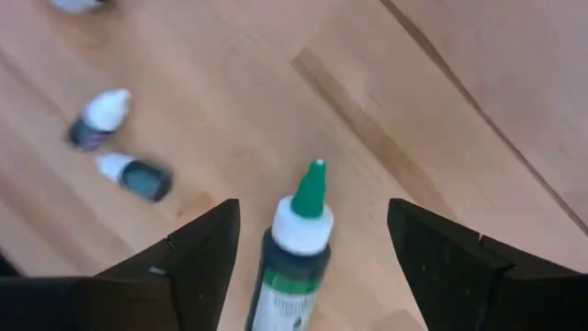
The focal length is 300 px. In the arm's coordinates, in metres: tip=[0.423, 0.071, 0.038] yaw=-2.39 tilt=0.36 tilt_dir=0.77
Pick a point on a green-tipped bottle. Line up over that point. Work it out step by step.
Green-tipped bottle: at (295, 249)
Going straight down, the gripper lands at: (344, 173)
Offset right in the picture ≈ -0.013 m
Offset up in the picture ≈ -0.025 m
Picture right, in the arm's axes = (cos(yaw), sin(yaw)) = (cos(-2.39), sin(-2.39)) = (-0.731, -0.683)
Picture up, in the arm's axes = (-sin(yaw), cos(yaw)) = (0.683, -0.731)
Move = offset right × picture right + offset up × picture up = -0.013 × (-0.731, -0.683) + (-0.025) × (0.683, -0.731) = (-0.008, 0.027) m
New position = tip + move = (0.423, 0.071) + (-0.008, 0.027) = (0.415, 0.098) m
Length of the move = √((-0.008)² + 0.027²) = 0.028 m
Already lined up (within 0.02 m)? 0.028 ≥ 0.02, so no
